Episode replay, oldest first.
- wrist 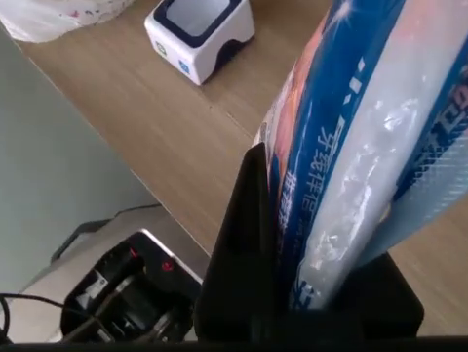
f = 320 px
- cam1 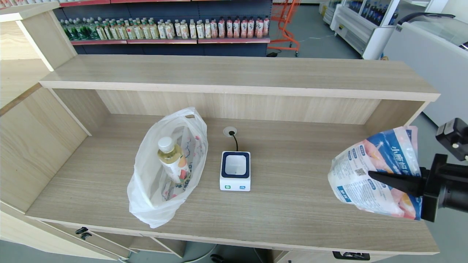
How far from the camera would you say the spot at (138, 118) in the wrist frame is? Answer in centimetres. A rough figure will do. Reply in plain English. The camera sees the spot at (138, 118) in the wrist frame at a depth of 43 centimeters.
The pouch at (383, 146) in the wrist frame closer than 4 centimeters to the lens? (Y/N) N
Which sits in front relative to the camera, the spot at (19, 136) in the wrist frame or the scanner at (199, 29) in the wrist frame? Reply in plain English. Of the two, the spot at (19, 136) in the wrist frame and the scanner at (199, 29) in the wrist frame, the one nearest the camera is the scanner at (199, 29) in the wrist frame.
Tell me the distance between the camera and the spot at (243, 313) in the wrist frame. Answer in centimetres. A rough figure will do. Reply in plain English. The spot at (243, 313) in the wrist frame appears at a camera distance of 7 centimeters.
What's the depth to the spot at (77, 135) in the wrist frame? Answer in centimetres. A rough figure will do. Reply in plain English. Relative to the camera, the spot at (77, 135) in the wrist frame sits at a depth of 129 centimeters.
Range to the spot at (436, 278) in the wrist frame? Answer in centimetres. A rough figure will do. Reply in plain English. Relative to the camera, the spot at (436, 278) in the wrist frame sits at a depth of 33 centimeters.
